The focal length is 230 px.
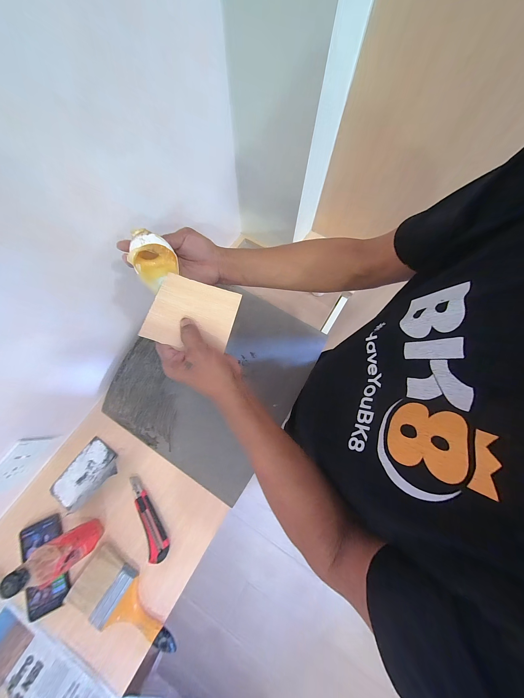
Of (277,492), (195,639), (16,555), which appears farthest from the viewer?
(195,639)

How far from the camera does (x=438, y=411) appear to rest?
17.8 cm

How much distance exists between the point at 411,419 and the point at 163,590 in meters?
0.58

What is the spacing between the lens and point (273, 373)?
549 millimetres

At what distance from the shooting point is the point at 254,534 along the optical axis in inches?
46.27

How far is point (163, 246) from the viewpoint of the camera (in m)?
0.30

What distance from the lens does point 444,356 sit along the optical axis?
18.5cm

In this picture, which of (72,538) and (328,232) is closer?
(72,538)

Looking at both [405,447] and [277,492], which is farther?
[277,492]

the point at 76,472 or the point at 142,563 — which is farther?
the point at 76,472

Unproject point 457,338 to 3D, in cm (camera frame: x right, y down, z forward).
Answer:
(15.4, -0.8, 17.8)

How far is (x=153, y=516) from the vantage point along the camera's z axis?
49.7cm

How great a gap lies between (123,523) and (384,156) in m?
1.01

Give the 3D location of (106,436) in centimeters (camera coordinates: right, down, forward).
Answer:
(-38.1, 21.4, 55.2)

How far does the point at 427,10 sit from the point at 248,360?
1.917ft

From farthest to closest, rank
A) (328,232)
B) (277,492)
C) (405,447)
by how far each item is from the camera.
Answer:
(328,232)
(277,492)
(405,447)

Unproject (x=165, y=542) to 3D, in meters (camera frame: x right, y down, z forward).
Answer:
(-0.204, 0.408, 0.477)

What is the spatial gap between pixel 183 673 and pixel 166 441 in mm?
1213

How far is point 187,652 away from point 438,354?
1614 millimetres

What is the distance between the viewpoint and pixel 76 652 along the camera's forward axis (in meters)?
0.42

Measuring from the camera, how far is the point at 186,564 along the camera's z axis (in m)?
0.47

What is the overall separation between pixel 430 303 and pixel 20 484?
80.6 centimetres

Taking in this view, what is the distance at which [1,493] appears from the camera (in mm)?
464
